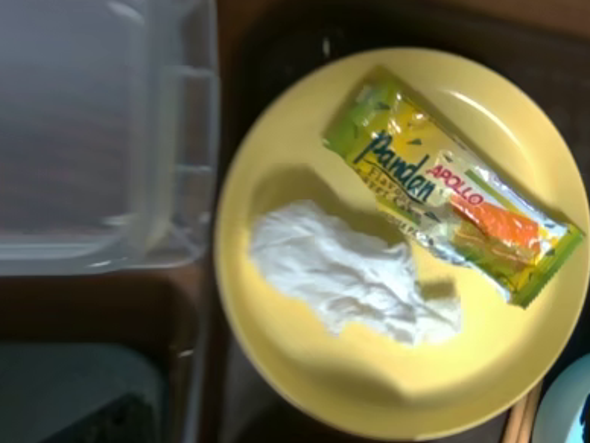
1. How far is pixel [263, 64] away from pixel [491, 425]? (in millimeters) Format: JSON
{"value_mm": 221}
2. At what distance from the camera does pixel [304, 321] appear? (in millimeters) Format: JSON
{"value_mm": 241}
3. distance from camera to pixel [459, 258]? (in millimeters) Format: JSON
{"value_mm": 235}
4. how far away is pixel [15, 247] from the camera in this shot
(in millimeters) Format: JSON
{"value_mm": 235}
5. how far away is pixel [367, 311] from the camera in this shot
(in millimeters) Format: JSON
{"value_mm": 225}
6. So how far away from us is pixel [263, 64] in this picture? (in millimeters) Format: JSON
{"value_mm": 245}
